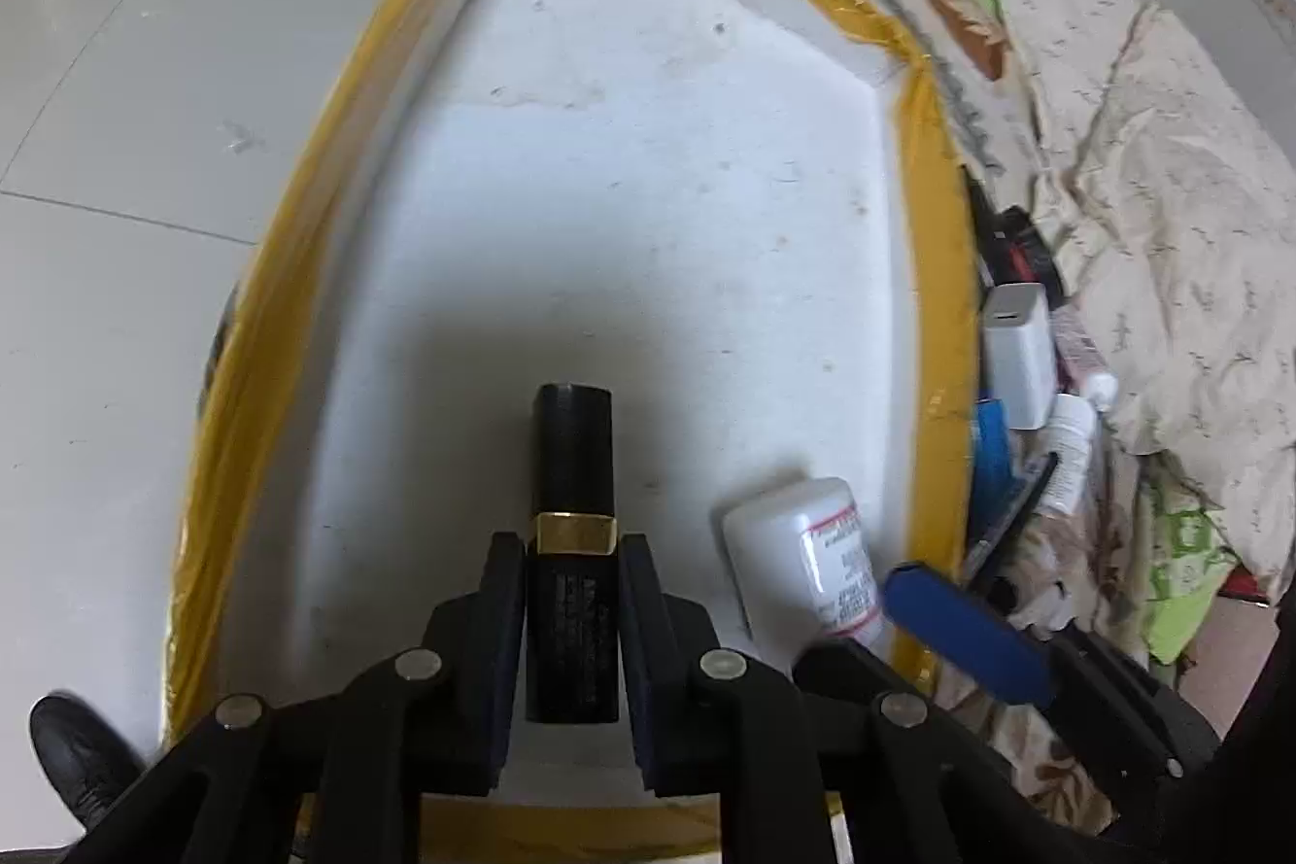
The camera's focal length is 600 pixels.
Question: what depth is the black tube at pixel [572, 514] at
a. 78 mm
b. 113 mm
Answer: b.

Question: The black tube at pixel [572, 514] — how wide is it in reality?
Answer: 16 mm.

